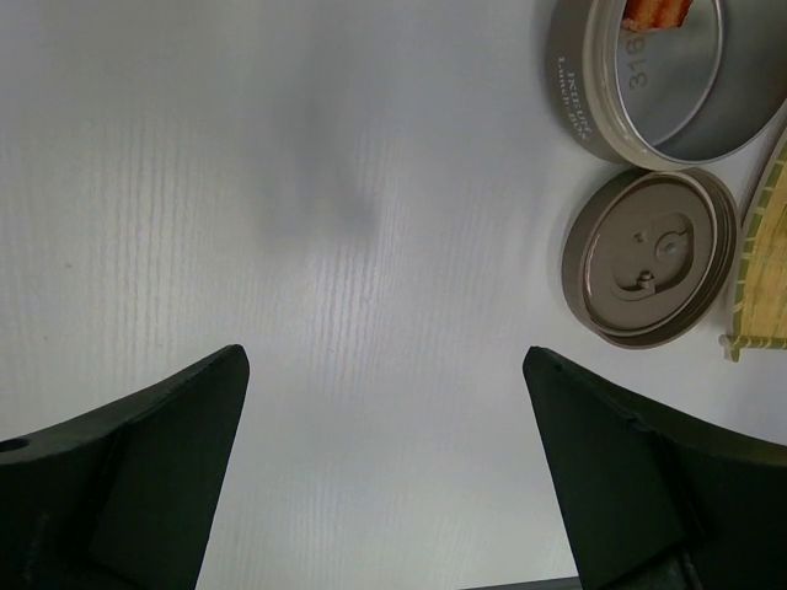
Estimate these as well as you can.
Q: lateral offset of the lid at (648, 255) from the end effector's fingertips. right 0.164 m
